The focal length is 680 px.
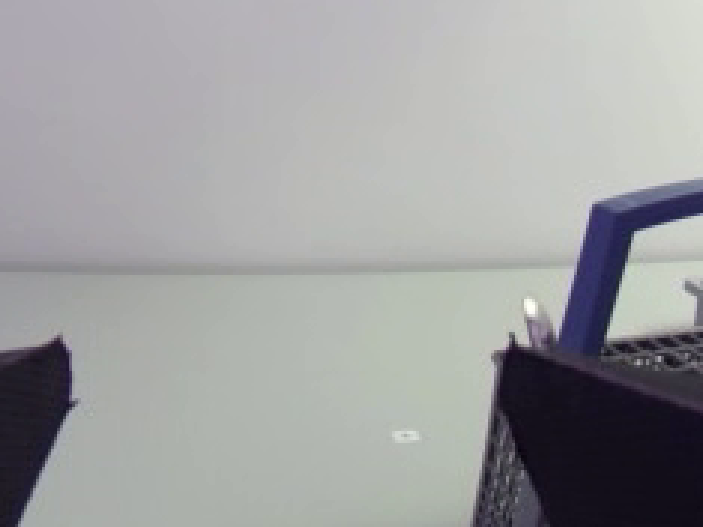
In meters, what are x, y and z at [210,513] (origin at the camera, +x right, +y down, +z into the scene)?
(-0.078, 0.147, 0.371)

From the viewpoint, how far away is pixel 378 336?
63.8 cm

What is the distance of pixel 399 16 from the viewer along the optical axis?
2.468 feet

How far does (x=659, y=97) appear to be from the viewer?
85.1cm

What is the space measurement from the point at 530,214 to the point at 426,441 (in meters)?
0.476

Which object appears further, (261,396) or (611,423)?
(261,396)

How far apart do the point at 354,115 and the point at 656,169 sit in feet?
1.452

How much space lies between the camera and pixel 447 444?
46.3 centimetres

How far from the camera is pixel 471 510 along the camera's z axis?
0.388m

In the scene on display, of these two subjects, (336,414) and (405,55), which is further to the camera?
(405,55)

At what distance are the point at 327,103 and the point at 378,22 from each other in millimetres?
112

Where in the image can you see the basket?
[671, 354]

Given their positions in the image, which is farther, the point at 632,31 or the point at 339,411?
the point at 632,31

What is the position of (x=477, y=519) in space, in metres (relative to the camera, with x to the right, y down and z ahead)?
(0.070, 0.140, 0.348)

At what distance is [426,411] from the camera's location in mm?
505

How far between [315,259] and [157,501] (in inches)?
18.77

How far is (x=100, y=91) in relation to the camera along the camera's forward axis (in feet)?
2.336

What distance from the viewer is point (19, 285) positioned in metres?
0.697
